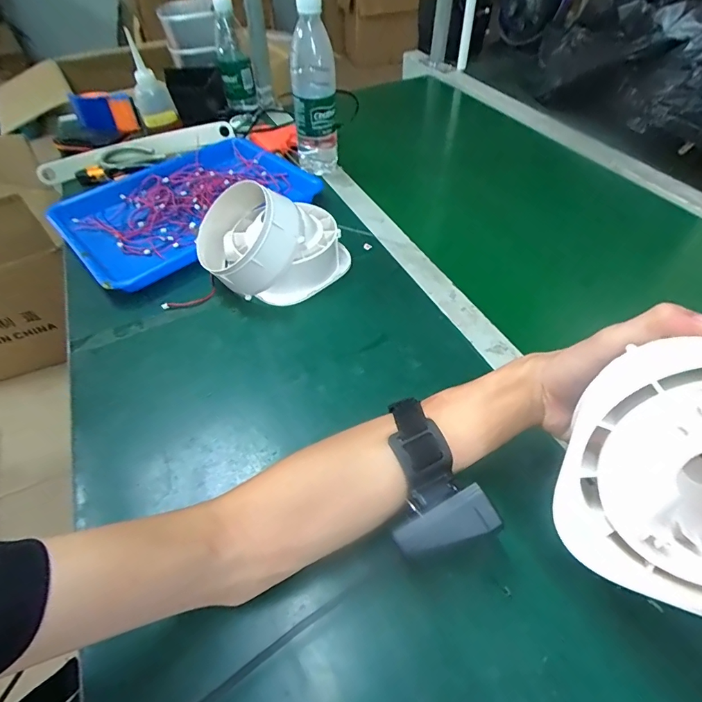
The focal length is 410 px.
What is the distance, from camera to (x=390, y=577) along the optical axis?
0.970 ft

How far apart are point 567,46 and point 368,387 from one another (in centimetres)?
77.8

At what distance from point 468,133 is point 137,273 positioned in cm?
87.6

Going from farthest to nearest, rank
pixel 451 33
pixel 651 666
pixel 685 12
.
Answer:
pixel 451 33 → pixel 685 12 → pixel 651 666

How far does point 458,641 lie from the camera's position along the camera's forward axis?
0.28m

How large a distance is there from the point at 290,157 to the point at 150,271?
34.0 centimetres

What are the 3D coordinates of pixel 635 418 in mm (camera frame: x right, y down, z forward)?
(141, 34, 205)

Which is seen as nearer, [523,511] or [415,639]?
[415,639]

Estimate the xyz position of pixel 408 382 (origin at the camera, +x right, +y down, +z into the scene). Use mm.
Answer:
(58, 32, 417)

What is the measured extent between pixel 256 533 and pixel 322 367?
0.20 metres

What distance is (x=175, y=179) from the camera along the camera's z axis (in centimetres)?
66.7

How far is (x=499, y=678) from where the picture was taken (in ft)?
0.88

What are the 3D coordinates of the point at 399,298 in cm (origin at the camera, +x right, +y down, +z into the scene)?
(5.7, -6.2, 48.6)

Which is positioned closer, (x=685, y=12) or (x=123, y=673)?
(x=123, y=673)

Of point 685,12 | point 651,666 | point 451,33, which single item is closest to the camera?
point 651,666

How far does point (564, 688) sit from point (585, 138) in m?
0.79

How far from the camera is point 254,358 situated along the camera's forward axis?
44.6 centimetres

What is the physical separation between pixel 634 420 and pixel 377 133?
3.535ft

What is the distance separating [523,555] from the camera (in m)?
0.31

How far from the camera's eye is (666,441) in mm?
200

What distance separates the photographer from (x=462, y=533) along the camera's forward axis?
0.27 metres

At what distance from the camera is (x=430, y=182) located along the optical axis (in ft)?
3.74

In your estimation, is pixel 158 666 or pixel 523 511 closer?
pixel 158 666
